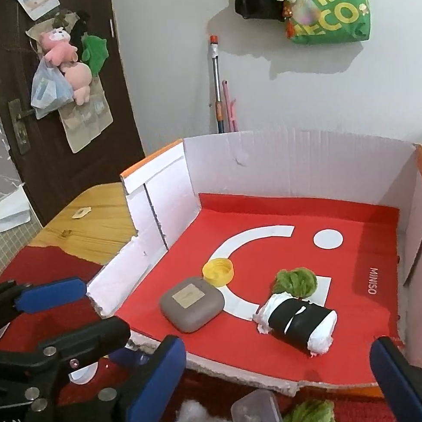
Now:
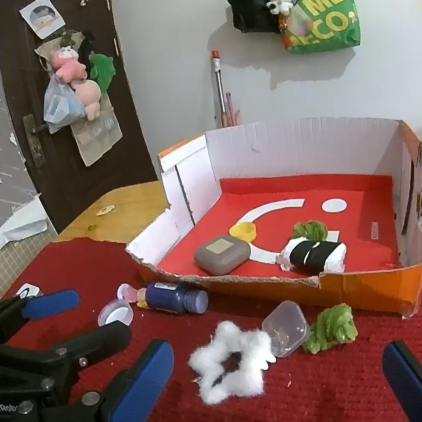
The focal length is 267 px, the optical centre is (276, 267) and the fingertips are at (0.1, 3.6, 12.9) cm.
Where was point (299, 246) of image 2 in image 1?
[281, 307]
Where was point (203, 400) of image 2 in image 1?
out of view
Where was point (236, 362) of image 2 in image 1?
out of view
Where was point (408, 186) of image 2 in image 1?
[420, 233]
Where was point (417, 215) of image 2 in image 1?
out of view
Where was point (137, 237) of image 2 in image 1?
[98, 275]
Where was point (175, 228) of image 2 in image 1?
[144, 257]
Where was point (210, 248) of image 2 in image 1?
[177, 298]
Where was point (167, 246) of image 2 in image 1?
[134, 279]
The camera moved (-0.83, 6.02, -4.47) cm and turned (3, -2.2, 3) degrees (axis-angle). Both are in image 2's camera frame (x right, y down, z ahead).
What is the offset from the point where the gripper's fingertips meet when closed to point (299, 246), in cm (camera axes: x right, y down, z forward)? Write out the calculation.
In image 1: (281, 307)
Lens distortion: small
Corrected for the turn = (281, 307) rotated by (-3, 2.2, -3) degrees = (294, 321)
Parallax in y = 321 - 246 = 75 px
Pixels from centre = 321 - 267 = 54 px
Depth = (focal length * move down - pixels from centre * move ahead) / parallax = (267 * 6.02 - 54 * (-4.47)) / 75 = (1607.34 - (-241.38)) / 75 = 1848.72 / 75 = 24.6 cm
Right of the camera = (x - centre x) * depth / focal length = (299 - 276) * 24.6 / 267 = 2.1 cm
Down from the camera = (y - centre y) * depth / focal length = (246 - 267) * 24.6 / 267 = -1.9 cm
From the fingertips = (right, down, depth) - fingertips = (2.1, -1.9, 24.6) - (0.1, 3.6, 12.9) = (2.0, -5.5, 11.7) cm
Is that point where the fingertips would close? no
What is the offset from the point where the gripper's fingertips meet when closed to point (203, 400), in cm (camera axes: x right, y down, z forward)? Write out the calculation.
In image 1: out of view, so can't triangulate
Depth by eye ≈ 16.1 cm
Right of the camera ≈ -4.9 cm
Down from the camera ≈ 9.0 cm
From the fingertips = (right, down, depth) - fingertips = (-4.9, 9.0, 16.1) - (0.1, 3.6, 12.9) = (-5.0, 5.4, 3.2) cm
Is that point where the fingertips would close? no
